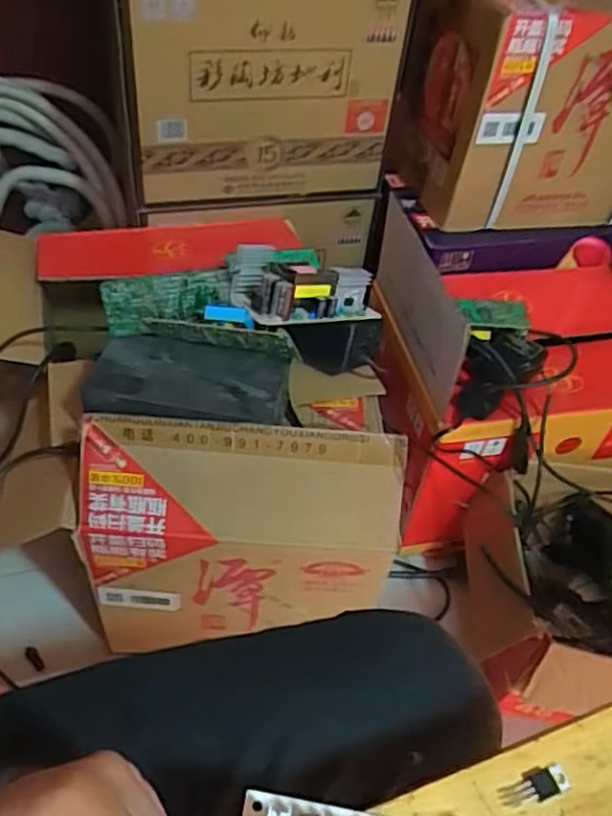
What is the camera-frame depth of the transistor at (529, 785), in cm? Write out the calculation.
Edge pixels: (499, 798), (566, 775)
Actual span across the view ≈ 2.9 cm
Span in the image = √((566 − 499)² + (798 − 775)²) = 71 px
Focal length ≈ 680 px
Depth = focal length × actual span ÷ span in the image = 680 × 2.9 ÷ 71 = 27.8 cm
